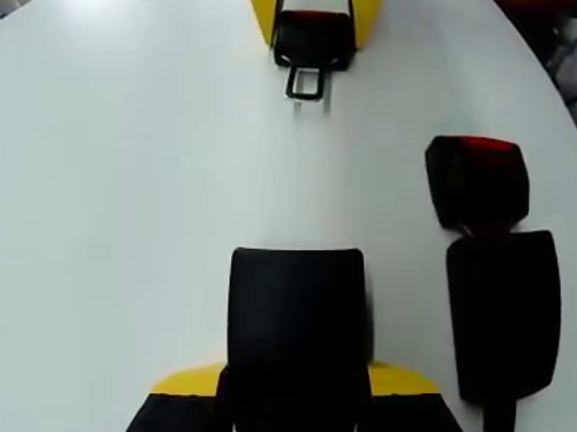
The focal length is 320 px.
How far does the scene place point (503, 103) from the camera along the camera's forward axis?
0.591 ft

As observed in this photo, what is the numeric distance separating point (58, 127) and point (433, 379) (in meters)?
0.296

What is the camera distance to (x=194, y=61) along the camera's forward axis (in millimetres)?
207

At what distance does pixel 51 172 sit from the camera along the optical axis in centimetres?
17.7

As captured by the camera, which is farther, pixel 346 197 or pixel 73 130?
pixel 73 130

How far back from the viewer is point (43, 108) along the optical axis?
20.8 centimetres

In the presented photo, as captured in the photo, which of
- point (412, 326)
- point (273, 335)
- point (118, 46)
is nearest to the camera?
point (273, 335)

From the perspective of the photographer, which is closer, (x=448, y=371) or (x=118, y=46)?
(x=448, y=371)

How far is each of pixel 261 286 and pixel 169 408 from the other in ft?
0.175

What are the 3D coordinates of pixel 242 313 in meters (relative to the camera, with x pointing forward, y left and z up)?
(0.107, 0.016, -0.034)

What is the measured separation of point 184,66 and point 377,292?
20.0cm

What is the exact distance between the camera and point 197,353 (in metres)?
0.129

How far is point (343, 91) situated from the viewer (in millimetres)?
186

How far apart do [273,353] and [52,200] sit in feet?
0.574

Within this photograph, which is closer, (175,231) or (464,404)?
(464,404)

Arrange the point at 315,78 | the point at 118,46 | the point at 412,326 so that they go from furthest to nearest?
1. the point at 118,46
2. the point at 315,78
3. the point at 412,326

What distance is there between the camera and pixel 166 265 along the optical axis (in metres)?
0.147

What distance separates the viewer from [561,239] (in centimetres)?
13.8

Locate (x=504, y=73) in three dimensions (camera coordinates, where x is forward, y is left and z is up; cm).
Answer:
(19.4, -17.5, 11.6)

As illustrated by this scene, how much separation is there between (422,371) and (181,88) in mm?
220

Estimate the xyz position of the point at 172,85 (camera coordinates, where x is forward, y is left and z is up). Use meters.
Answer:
(0.198, 0.082, 0.091)

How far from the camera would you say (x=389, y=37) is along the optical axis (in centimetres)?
21.0

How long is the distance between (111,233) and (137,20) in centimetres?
23.5
